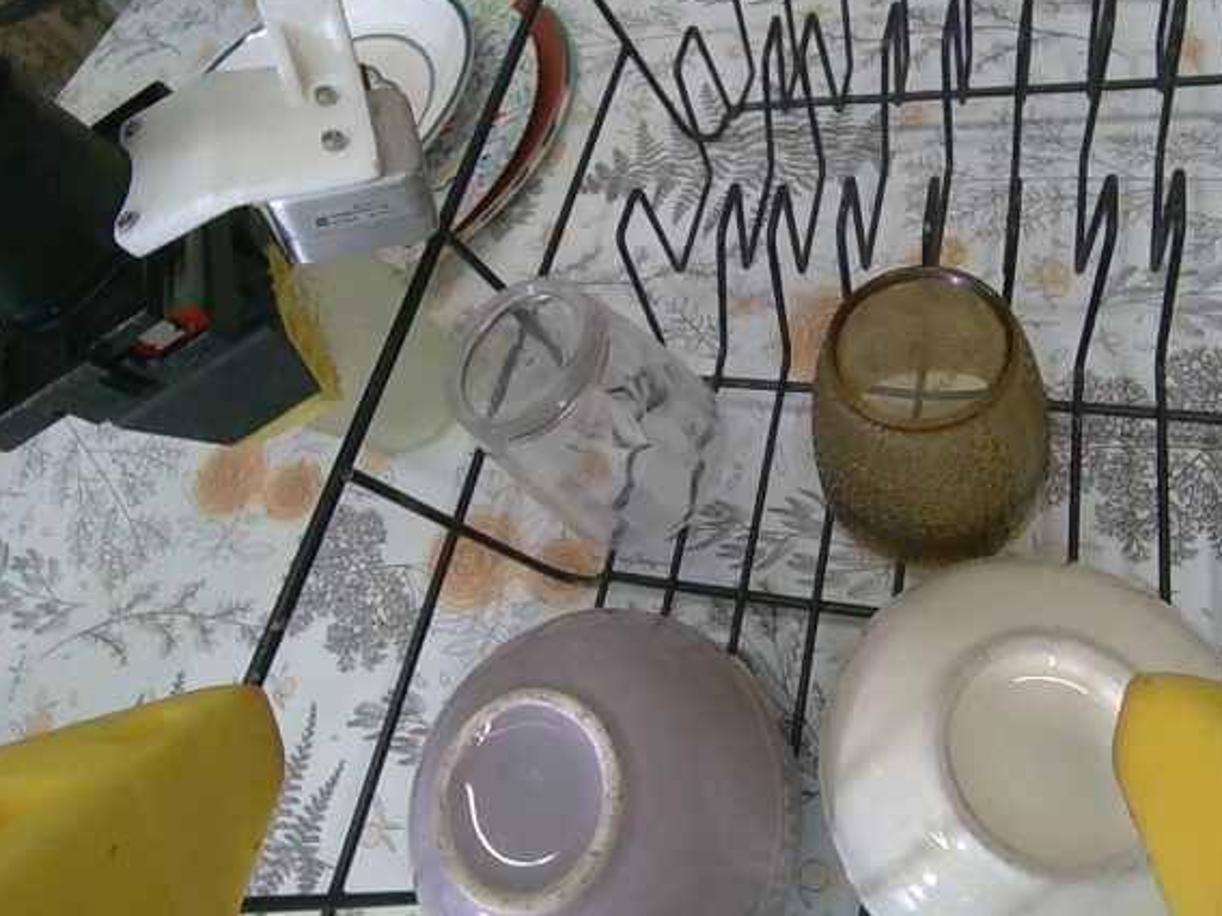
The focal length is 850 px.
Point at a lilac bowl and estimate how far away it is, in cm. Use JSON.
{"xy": [606, 768], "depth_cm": 20.2}
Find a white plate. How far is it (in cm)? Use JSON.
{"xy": [975, 805], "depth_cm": 17.9}
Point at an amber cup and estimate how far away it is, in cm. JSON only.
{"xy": [927, 410], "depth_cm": 21.1}
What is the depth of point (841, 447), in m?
0.232
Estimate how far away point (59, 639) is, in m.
0.384
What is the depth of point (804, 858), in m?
0.262
